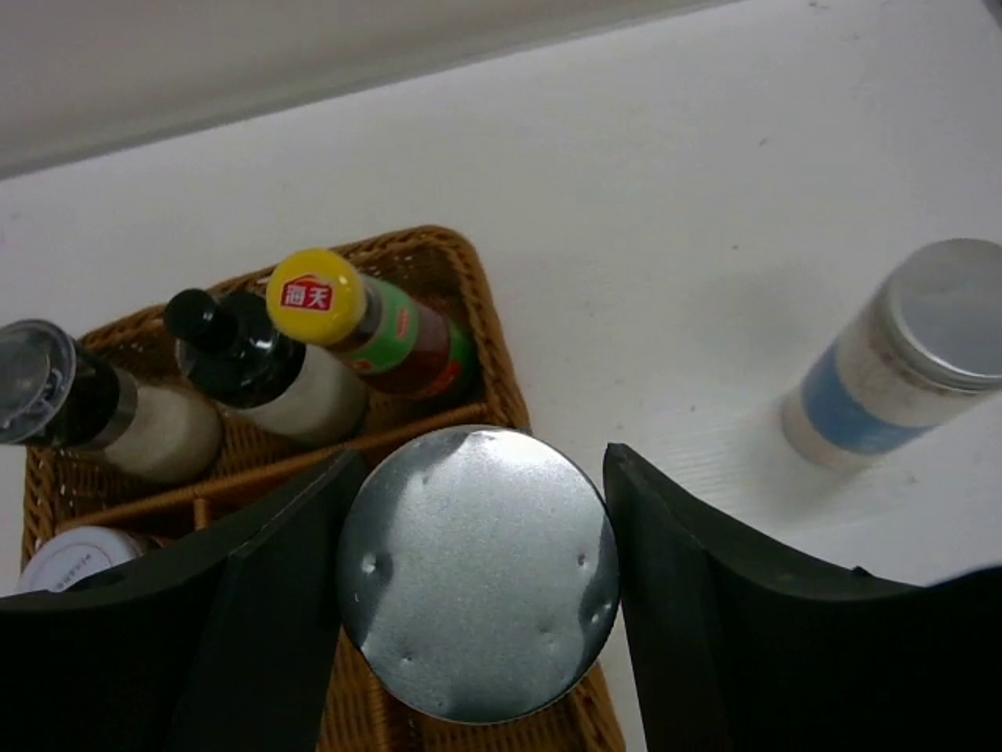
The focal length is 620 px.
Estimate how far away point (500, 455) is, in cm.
12.9
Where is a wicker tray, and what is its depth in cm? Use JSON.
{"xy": [71, 492], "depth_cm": 37.2}
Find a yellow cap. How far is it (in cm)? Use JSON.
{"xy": [315, 293], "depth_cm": 21.1}
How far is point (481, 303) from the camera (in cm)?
35.2
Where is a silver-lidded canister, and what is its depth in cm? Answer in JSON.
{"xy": [916, 359], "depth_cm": 22.4}
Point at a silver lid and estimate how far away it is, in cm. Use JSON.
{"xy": [478, 564], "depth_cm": 12.0}
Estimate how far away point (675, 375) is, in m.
0.39
